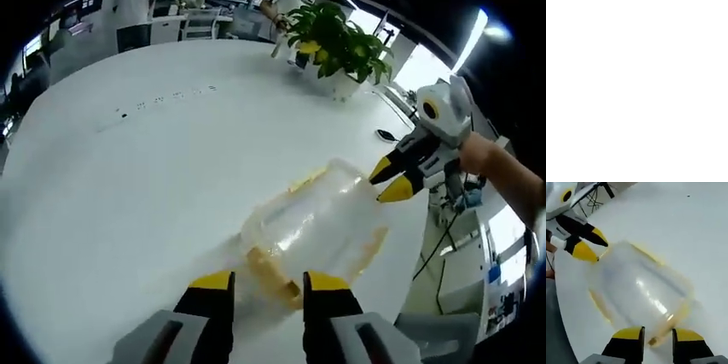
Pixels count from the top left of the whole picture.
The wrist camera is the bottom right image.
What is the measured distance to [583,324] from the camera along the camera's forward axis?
0.266 m

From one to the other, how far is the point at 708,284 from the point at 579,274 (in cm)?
36.6

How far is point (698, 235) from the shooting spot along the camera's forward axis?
25.1cm

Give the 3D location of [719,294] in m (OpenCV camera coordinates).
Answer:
(0.139, 0.038, 0.172)

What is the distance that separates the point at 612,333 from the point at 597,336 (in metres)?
0.043

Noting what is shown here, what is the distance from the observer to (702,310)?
0.572 ft

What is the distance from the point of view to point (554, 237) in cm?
16.6

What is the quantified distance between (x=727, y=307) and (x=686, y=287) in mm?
82

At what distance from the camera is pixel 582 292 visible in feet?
1.053

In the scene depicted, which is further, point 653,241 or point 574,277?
point 574,277

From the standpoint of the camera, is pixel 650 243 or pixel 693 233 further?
pixel 650 243

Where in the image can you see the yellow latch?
[669,319]

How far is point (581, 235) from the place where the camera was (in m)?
0.237

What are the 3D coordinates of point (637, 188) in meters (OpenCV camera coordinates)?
(-0.019, -0.506, 0.606)

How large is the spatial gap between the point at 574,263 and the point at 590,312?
237 millimetres

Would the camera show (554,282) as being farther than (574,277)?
Yes

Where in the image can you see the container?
(639, 290)

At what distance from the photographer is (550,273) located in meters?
0.713

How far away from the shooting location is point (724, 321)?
0.484ft
